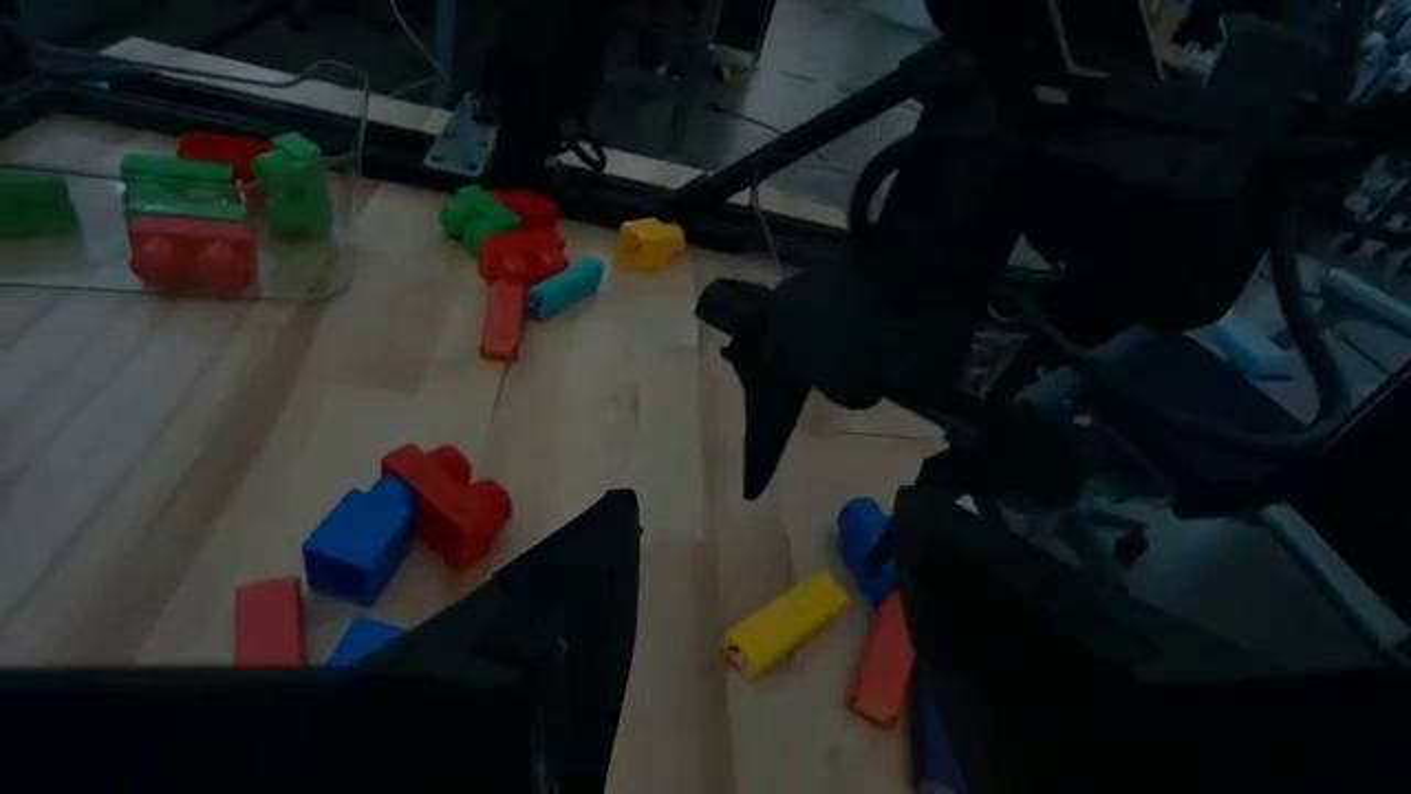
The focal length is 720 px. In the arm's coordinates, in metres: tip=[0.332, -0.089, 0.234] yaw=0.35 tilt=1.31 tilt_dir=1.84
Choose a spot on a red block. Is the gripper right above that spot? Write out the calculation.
Red block: at (267, 598)
Where the gripper would land: below the picture
Error right in the picture ~ -0.146 m
Error up in the picture ~ 0.121 m
Picture right, in the arm's axes = (cos(yaw), sin(yaw)) = (cos(0.35), sin(0.35)) = (0.939, 0.343)
Picture up, in the arm's axes = (-sin(yaw), cos(yaw)) = (-0.343, 0.939)
Move = error right * picture right + error up * picture up = -0.146 * (0.939, 0.343) + 0.121 * (-0.343, 0.939) = (-0.179, 0.064) m
New position = tip + move = (0.332, -0.089) + (-0.179, 0.064) = (0.153, -0.025) m
Length of the move = sqrt((-0.179)**2 + 0.064**2) = 0.190 m
Lined up (within 0.02 m)? 0.190 >= 0.02, so no
